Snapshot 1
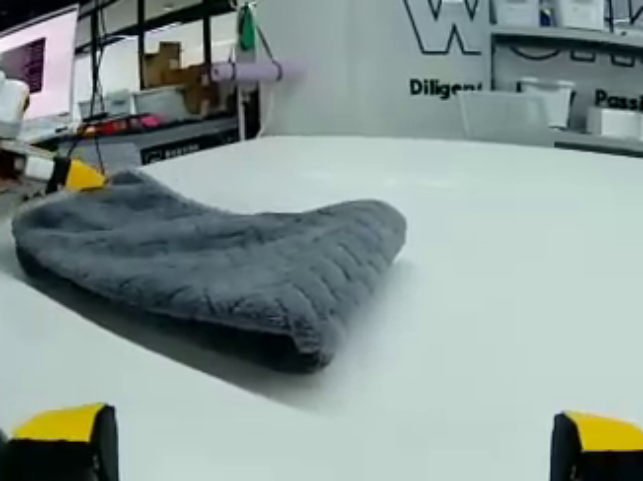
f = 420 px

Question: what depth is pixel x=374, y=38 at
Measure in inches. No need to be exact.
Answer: I'd estimate 96 in.

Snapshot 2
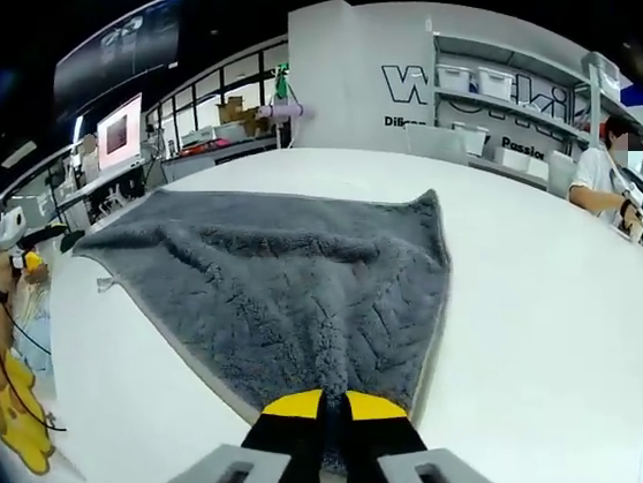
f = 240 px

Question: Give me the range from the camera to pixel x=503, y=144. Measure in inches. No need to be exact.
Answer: The camera is 70 in from pixel x=503, y=144.

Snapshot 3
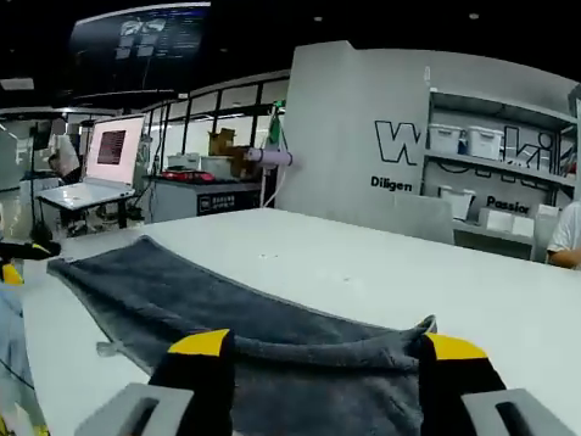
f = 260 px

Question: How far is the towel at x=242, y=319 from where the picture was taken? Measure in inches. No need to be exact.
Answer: The depth is 14 in.

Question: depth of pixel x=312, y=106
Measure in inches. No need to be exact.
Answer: That's 105 in.

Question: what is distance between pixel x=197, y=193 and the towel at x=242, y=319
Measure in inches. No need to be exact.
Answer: About 82 in apart.

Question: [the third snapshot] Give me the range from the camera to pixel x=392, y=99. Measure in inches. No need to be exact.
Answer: It's 93 in away.

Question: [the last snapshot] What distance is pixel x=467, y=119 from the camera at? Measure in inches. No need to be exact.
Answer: 77 in or so.

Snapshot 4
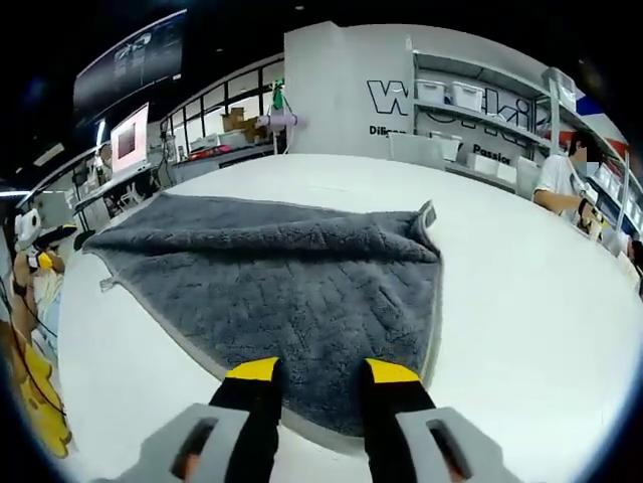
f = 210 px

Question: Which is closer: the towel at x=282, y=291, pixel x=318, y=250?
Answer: It's the towel at x=282, y=291.

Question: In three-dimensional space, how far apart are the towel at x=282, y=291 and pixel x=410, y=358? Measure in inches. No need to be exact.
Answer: Approximately 4 in.

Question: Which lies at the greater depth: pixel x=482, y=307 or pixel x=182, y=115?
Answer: Pixel x=182, y=115 is deeper.

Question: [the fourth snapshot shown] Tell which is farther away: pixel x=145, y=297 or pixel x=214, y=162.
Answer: That's pixel x=214, y=162.

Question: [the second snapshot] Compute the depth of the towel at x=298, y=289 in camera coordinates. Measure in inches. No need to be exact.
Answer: Its depth is about 7 in.

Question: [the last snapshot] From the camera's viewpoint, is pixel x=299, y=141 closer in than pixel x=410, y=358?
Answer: No.

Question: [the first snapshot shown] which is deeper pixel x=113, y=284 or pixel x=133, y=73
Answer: Looks like pixel x=133, y=73.

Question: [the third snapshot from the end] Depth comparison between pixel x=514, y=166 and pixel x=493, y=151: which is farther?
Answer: Pixel x=493, y=151 is further away.

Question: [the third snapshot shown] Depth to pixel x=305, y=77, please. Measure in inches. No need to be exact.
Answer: 104 in or so.

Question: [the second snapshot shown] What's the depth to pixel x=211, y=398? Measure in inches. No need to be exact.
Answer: About 4 in from the camera.

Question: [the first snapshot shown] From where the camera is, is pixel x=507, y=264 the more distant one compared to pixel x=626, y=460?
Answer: Yes.

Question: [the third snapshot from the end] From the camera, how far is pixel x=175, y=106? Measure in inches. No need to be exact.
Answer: Maybe 160 in.

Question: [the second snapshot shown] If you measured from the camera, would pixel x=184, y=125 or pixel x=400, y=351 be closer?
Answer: That's pixel x=400, y=351.

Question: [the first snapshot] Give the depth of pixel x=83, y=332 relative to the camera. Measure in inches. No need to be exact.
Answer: It's 9 in away.

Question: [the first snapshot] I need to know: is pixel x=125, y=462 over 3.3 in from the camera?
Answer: Yes.

